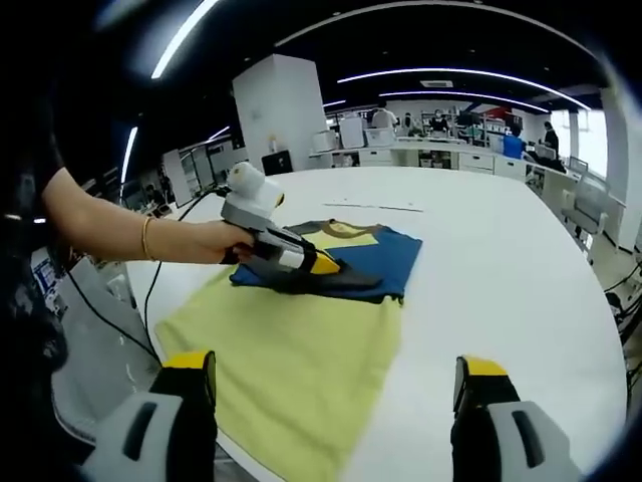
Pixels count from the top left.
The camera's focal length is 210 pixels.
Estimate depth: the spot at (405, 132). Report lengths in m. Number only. 4.438
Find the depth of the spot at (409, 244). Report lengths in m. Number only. 0.361
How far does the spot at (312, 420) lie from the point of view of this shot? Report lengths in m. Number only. 0.151
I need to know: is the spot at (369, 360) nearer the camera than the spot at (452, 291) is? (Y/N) Y
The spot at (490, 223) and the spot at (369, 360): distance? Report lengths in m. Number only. 0.424
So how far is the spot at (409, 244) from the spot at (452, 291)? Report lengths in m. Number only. 0.131
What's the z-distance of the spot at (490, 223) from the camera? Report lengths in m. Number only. 0.389
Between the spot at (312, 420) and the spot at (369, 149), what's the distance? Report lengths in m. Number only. 2.474
